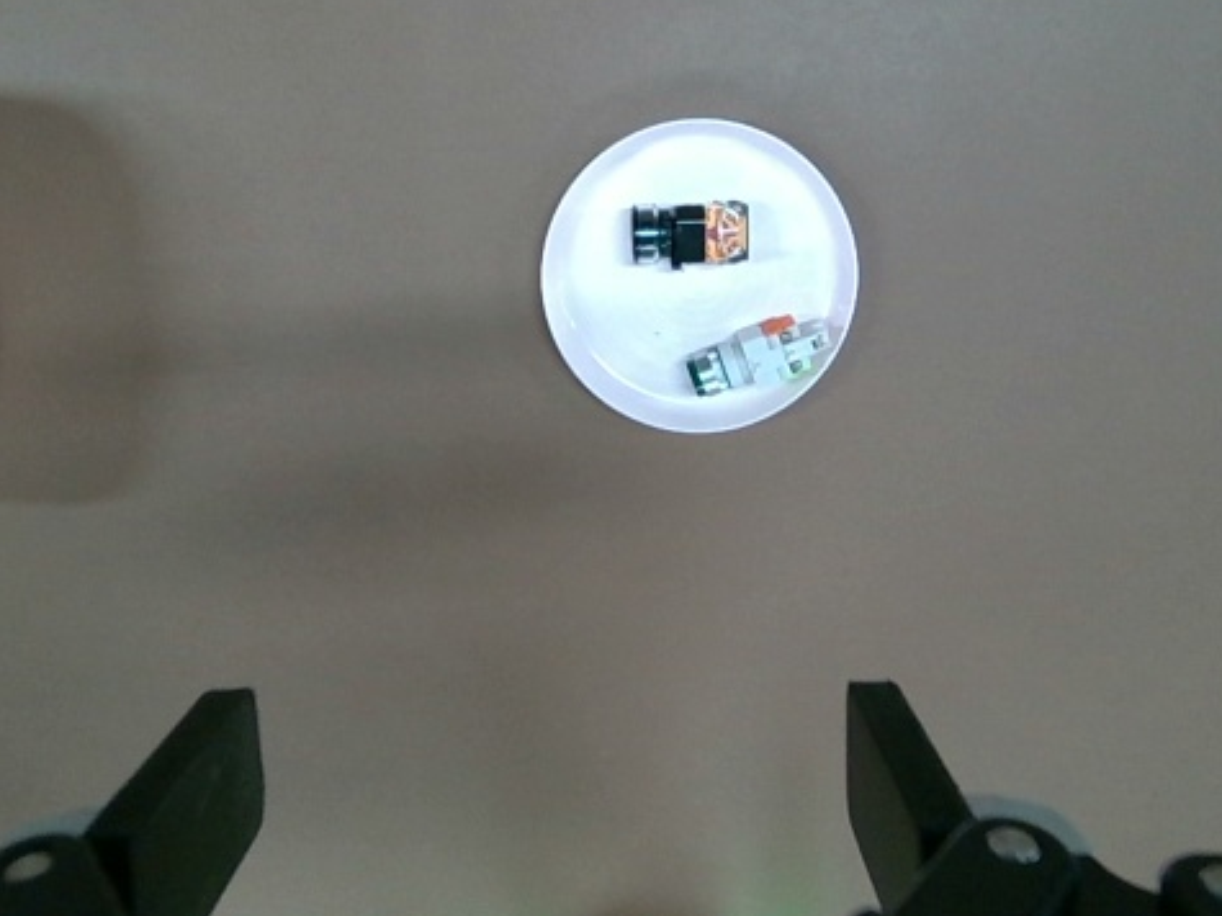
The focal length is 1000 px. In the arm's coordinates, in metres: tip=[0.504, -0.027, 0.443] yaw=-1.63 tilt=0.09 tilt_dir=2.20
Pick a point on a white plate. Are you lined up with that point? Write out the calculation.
White plate: pixel (639, 338)
Going straight down, the gripper lands at: (643, 313)
Error right in the image ~ -0.003 m
Error up in the image ~ -0.015 m
Image right, in the arm's axes = (cos(yaw), sin(yaw)) = (cos(-1.63), sin(-1.63)) = (-0.059, -0.998)
Image up, in the arm's axes = (-sin(yaw), cos(yaw)) = (0.998, -0.059)
Move = error right * image right + error up * image up = -0.003 * (-0.059, -0.998) + (-0.015) * (0.998, -0.059) = (-0.015, 0.004) m
Target = tip + move = (0.504, -0.027) + (-0.015, 0.004) = (0.489, -0.023) m
Distance to move = sqrt((-0.015)**2 + 0.004**2) = 0.016 m
Lined up (within 0.02 m)? 0.016 < 0.02, so yes
